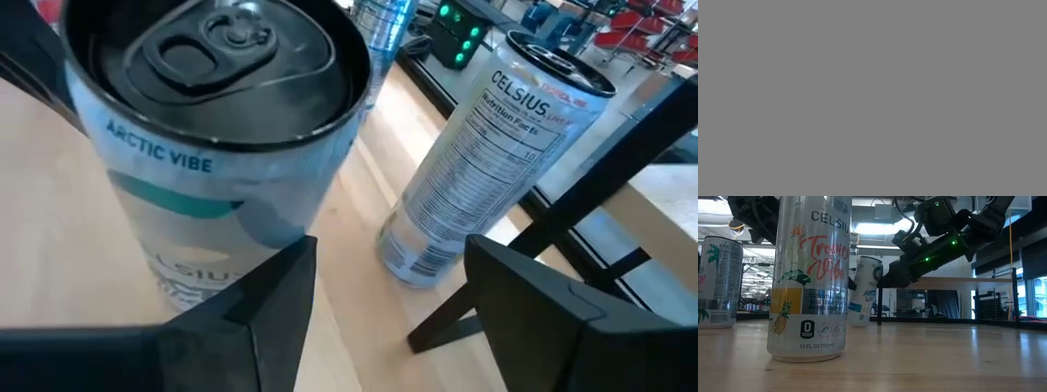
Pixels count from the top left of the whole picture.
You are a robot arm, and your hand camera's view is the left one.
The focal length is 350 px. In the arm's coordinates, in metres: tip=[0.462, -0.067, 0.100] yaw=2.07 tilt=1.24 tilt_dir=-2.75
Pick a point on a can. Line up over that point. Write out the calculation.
Can: pixel (219, 121)
Where the gripper would land: (299, 387)
Offset right in the image ~ -0.050 m
Offset up in the image ~ -0.008 m (as if seen from straight overhead; perspective puts the point's pixel above the landing spot)
Image right, in the arm's axes = (cos(yaw), sin(yaw)) = (cos(2.07), sin(2.07)) = (-0.479, 0.878)
Image up, in the arm's axes = (-sin(yaw), cos(yaw)) = (-0.878, -0.479)
Move = offset right * image right + offset up * image up = -0.050 * (-0.479, 0.878) + (-0.008) * (-0.878, -0.479) = (0.031, -0.040) m
Goal = tip + move = (0.462, -0.067) + (0.031, -0.040) = (0.493, -0.107) m
Distance to move = sqrt(0.031**2 + (-0.040)**2) = 0.051 m
Lined up to begin with (within 0.02 m)? 0.051 >= 0.02, so no
